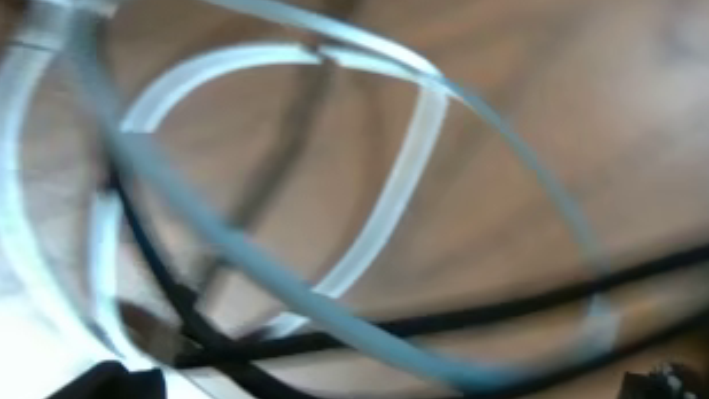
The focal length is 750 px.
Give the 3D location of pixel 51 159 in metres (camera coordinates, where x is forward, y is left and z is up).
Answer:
(0.157, 0.062, 0.009)

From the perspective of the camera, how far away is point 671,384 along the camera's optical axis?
0.290 ft

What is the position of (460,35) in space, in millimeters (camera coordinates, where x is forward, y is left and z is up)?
(209, -30, 47)

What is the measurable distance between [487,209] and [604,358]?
0.334 feet

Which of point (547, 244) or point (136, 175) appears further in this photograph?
point (547, 244)

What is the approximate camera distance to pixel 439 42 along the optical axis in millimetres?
205

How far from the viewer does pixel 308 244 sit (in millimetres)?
200

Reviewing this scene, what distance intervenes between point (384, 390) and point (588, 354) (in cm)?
9.9

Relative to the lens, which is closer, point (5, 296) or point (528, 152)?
point (5, 296)

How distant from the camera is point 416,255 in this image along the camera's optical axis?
0.728ft

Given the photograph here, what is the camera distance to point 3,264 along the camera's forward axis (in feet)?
0.518

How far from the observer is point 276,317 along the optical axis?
0.201m

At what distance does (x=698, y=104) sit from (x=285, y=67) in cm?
18.6

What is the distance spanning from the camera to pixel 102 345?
0.175 meters

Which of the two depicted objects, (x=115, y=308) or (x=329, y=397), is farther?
(x=329, y=397)

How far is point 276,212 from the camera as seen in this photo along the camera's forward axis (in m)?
0.191

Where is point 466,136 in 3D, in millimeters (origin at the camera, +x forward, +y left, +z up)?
(221, -34, 19)

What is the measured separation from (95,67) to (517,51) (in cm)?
12.4

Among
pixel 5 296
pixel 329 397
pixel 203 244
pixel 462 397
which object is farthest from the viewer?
pixel 462 397

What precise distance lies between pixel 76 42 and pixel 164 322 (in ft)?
0.225

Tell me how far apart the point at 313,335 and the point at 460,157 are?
0.067m

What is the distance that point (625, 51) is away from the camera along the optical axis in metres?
0.252

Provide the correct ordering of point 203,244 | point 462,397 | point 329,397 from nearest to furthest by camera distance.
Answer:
point 203,244
point 329,397
point 462,397
